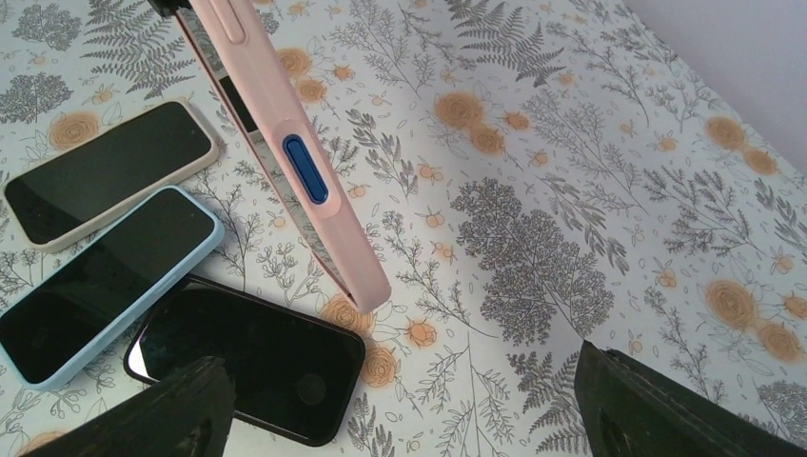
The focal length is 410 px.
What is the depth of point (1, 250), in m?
0.30
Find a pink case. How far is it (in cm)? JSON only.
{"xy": [247, 64], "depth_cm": 9.0}
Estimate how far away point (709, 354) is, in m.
0.31
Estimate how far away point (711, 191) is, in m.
0.37
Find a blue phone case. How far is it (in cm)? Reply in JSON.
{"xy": [102, 340], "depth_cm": 26.1}
